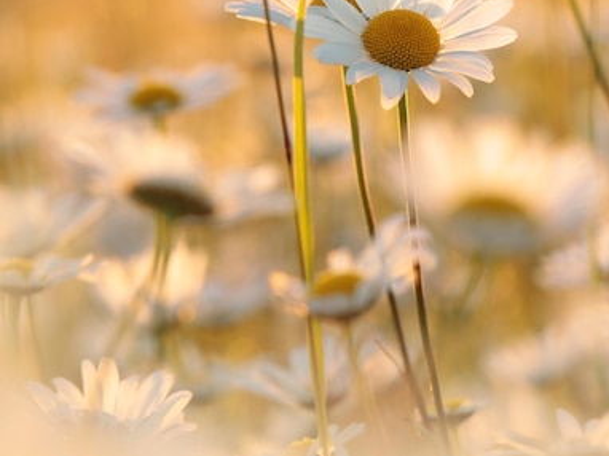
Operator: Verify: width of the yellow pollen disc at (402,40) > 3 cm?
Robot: no
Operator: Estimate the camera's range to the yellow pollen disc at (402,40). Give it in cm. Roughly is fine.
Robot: around 40 cm
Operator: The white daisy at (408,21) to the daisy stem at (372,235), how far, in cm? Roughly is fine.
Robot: around 5 cm
